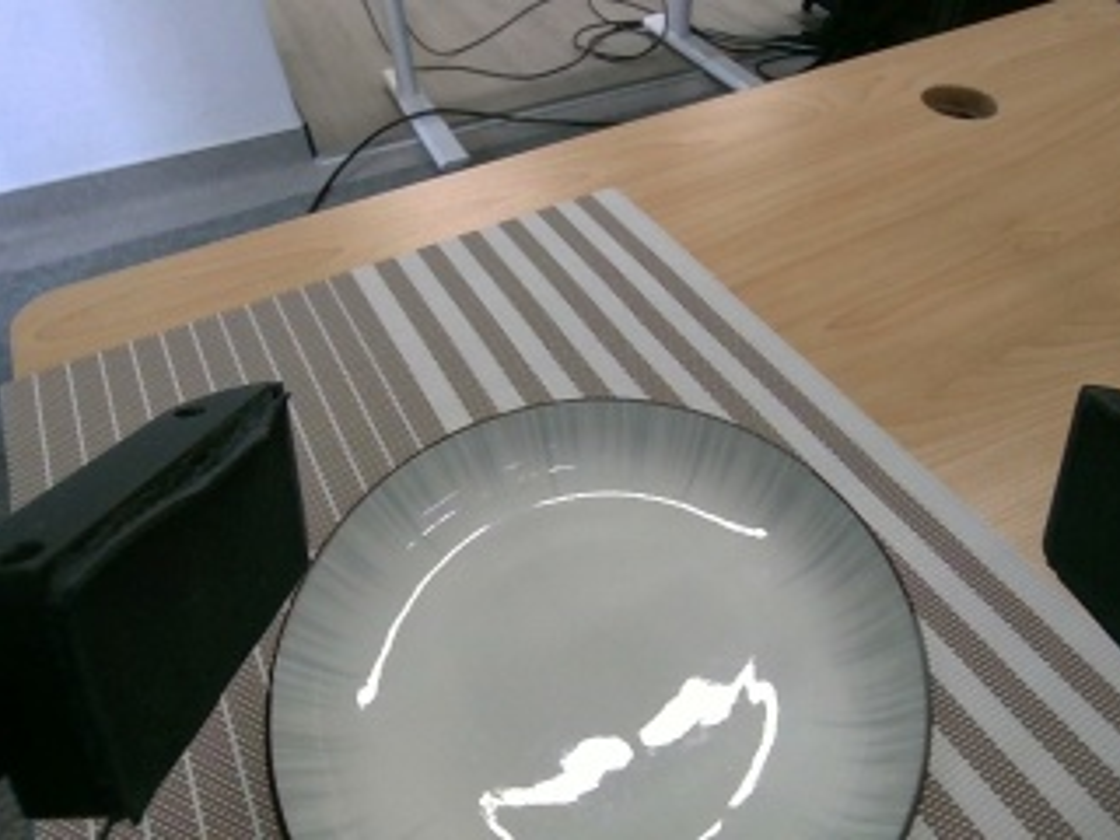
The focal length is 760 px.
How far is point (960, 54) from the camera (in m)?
0.548
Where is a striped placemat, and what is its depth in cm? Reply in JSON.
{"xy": [558, 306], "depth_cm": 35.4}
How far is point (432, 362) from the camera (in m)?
0.328
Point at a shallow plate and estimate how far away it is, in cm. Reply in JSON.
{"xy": [603, 656], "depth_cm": 23.7}
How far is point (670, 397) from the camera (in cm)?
31.6
